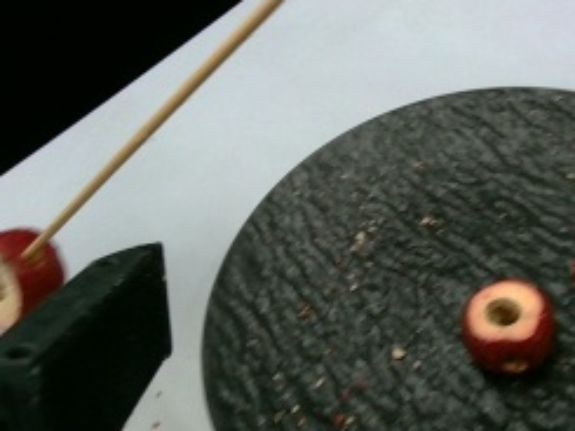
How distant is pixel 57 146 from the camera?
0.471 m

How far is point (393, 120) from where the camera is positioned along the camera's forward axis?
0.846ft

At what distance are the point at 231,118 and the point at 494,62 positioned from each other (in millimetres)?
186

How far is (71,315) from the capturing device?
0.240ft

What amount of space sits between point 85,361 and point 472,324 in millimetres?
127

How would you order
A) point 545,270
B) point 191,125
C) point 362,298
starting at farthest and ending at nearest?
point 191,125, point 362,298, point 545,270

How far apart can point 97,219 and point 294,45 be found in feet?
0.653

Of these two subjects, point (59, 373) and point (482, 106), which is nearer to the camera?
point (59, 373)

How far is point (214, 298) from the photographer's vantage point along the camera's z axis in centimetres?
23.1

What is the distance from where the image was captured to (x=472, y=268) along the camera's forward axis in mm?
197

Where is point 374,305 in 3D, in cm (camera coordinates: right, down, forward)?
(3.6, 3.7, 20.7)

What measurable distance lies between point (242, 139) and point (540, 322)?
243mm

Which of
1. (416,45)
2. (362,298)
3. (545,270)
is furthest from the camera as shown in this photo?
(416,45)

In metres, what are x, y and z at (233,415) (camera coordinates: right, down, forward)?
(-0.019, 0.074, 0.191)

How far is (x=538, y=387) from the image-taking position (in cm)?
15.6

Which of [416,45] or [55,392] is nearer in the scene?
[55,392]

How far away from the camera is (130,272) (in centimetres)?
8.5

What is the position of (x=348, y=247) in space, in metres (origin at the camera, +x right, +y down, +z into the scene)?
(0.028, 0.014, 0.232)

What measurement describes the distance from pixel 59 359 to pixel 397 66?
0.307 metres

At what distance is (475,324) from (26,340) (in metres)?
0.134

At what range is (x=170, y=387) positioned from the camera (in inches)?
9.51

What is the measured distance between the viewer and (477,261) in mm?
198

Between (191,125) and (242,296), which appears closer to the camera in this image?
(242,296)
